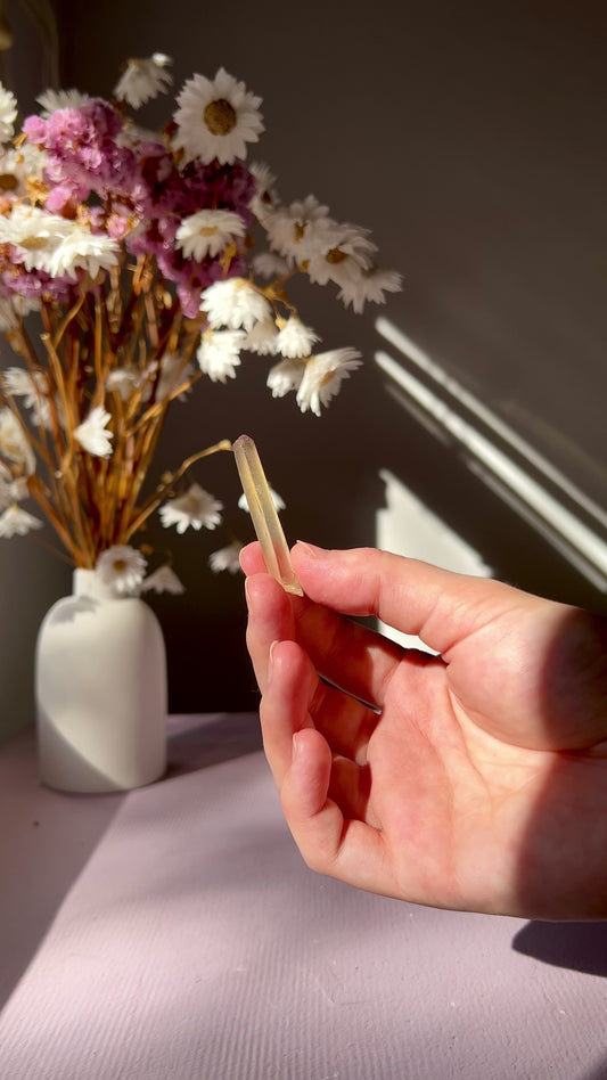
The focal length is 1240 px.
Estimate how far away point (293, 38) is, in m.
0.864
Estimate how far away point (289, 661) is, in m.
0.425
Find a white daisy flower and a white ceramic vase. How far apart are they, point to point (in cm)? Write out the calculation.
White daisy flower: at (216, 119), depth ≈ 54.9 cm
White ceramic vase: at (99, 690), depth ≈ 63.1 cm
Gap across the image ≈ 27.2 cm
Depth gap = 63.1 - 54.9 = 8.2 cm
Total distance = sqrt(gap across the image^2 + depth gap^2) = sqrt(27.2^2 + 8.2^2) = 28.4 cm
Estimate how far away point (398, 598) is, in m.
0.469
